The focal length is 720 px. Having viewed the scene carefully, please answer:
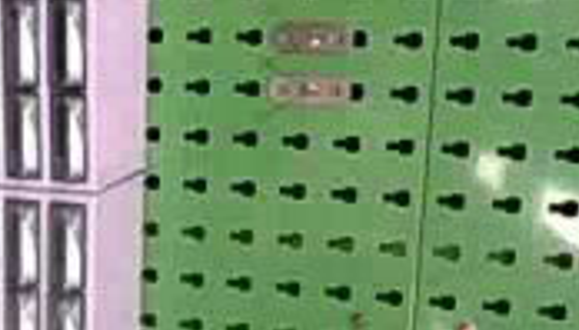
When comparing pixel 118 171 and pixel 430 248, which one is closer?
pixel 118 171

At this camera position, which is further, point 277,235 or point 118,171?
point 277,235

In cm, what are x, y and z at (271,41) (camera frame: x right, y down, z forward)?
(-2.0, -12.0, 71.0)

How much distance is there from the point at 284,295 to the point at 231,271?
59 mm

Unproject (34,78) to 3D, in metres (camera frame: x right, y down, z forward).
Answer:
(-0.211, -0.072, 0.574)

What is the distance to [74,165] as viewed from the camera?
0.582 m

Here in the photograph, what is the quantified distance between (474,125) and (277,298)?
254 mm

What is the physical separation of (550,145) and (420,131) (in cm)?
11.5

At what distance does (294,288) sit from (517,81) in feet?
0.975

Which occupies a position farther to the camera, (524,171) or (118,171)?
(524,171)

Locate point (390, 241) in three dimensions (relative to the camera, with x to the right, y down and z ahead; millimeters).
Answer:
(97, 76, 735)

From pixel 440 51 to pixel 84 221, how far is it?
1.188 ft

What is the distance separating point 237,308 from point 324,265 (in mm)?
101

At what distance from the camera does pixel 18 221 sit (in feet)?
1.963

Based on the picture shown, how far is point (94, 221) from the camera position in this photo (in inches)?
23.37

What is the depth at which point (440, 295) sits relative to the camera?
2.377 ft

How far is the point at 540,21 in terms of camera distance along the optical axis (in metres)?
0.689

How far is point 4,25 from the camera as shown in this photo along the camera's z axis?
571 millimetres

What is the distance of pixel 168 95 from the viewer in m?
0.726

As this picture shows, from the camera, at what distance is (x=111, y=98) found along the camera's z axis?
0.617 metres

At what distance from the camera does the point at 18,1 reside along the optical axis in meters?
0.568
